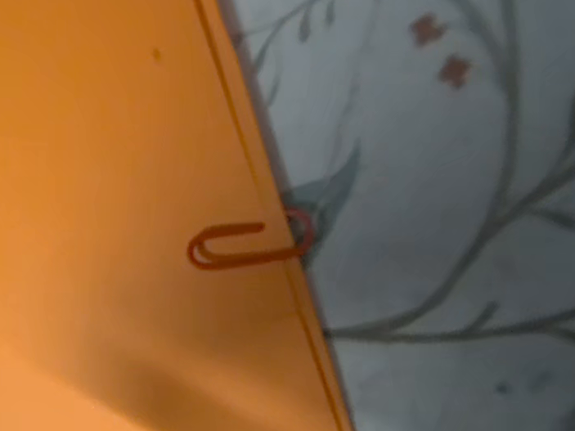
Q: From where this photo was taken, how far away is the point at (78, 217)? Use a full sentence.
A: The range from the camera to the point at (78, 217) is 103 mm.
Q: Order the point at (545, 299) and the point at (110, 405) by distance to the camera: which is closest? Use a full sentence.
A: In the comparison between the point at (545, 299) and the point at (110, 405), the closer to the camera is the point at (545, 299).
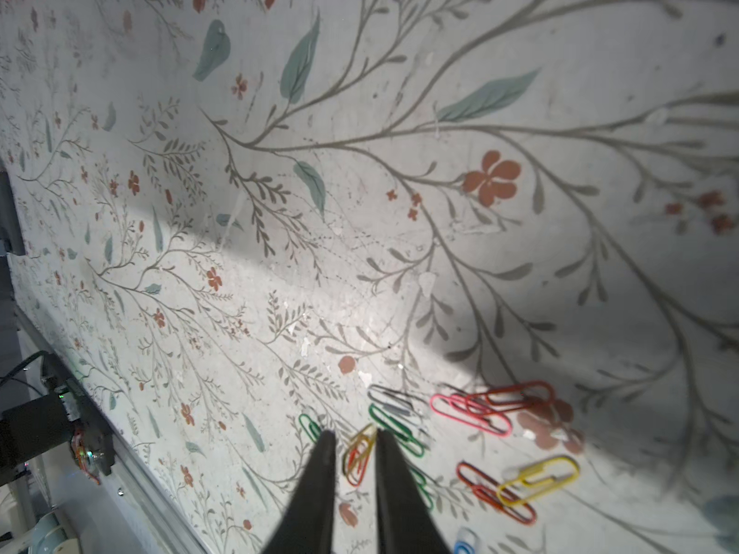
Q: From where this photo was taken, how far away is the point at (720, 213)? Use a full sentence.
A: The range from the camera to the point at (720, 213) is 74 mm.
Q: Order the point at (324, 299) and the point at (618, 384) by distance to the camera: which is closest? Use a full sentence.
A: In the comparison between the point at (324, 299) and the point at (618, 384), the closer to the camera is the point at (618, 384).
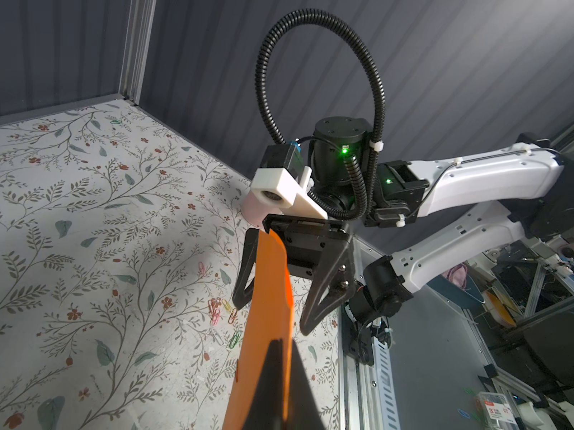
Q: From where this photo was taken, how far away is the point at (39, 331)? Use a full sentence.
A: The range from the camera to the point at (39, 331) is 262 mm.
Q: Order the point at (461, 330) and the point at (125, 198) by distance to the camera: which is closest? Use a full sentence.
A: In the comparison between the point at (461, 330) and the point at (125, 198), the closer to the camera is the point at (125, 198).
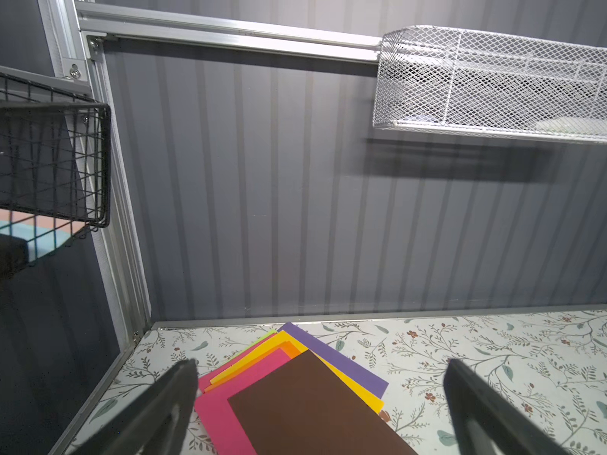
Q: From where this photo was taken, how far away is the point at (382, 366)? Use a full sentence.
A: The range from the camera to the point at (382, 366) is 419 mm.
